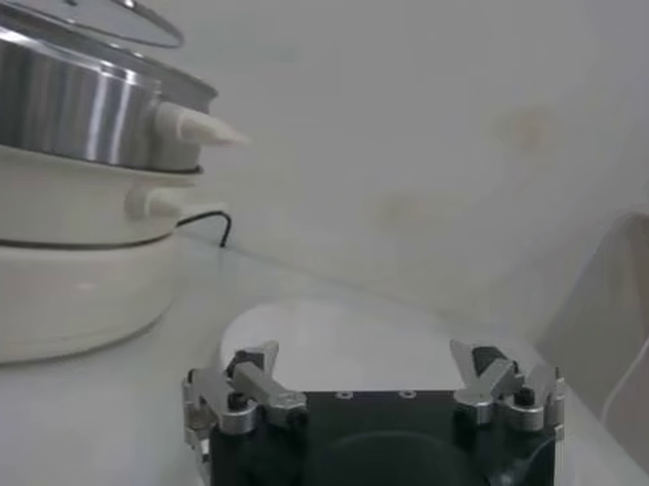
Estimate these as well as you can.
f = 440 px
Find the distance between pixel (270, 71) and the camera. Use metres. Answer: About 0.681 m
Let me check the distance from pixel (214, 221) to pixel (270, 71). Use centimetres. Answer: About 25.0 cm
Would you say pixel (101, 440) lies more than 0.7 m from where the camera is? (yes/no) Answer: No
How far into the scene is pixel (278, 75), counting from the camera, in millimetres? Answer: About 681 mm
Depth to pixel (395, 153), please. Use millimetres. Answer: About 682 mm
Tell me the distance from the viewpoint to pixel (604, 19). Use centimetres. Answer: About 62.5 cm
